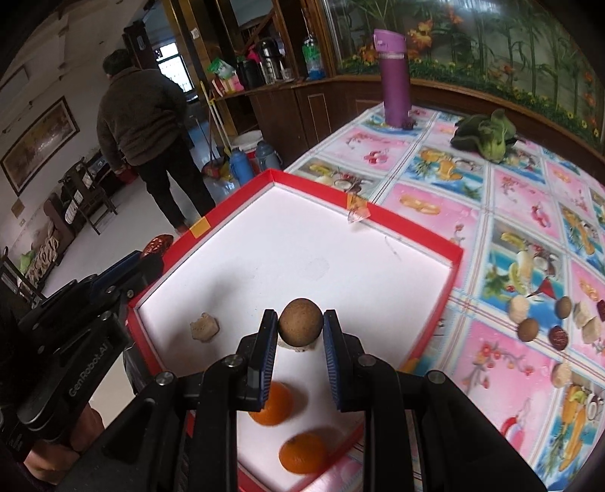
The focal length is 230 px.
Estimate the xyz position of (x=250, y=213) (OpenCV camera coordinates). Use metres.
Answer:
(-0.062, -0.053, 0.287)

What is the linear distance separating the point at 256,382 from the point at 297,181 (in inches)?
9.87

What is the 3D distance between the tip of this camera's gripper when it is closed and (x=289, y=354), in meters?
0.059

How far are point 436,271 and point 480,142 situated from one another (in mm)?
295

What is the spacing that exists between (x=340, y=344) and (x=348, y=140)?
1.285ft

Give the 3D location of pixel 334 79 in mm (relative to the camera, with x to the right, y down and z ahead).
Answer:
(201, -1017, 1052)

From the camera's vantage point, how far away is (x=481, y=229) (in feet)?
0.682

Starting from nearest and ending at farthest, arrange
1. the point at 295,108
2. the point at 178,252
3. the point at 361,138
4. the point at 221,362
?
the point at 221,362 → the point at 178,252 → the point at 361,138 → the point at 295,108

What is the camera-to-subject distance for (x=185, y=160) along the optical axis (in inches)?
43.02

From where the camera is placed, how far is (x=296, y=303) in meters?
0.116

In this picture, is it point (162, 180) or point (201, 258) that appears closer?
point (201, 258)

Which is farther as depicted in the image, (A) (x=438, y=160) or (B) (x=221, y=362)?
(A) (x=438, y=160)

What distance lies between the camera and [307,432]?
0.130m

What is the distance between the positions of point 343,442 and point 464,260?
199 mm

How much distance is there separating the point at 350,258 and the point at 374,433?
0.182 meters

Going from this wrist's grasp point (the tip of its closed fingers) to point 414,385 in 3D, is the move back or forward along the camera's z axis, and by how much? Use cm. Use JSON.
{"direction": "back", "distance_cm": 6.5}

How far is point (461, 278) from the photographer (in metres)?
0.183

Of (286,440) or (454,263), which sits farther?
(454,263)

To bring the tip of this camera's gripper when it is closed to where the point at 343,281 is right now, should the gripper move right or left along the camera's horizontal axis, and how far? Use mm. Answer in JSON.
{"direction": "right", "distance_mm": 38}

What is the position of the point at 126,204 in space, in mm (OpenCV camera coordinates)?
(-2308, -683, 2414)

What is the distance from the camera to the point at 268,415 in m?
0.122

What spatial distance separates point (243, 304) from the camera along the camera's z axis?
207mm

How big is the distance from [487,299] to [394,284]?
0.096m

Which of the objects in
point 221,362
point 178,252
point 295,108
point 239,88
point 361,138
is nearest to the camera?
point 221,362

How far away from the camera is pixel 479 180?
25.9 cm

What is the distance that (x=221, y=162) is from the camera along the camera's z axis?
80.99 inches

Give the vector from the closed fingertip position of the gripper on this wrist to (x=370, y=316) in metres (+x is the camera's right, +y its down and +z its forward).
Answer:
(0.056, 0.013, 0.050)
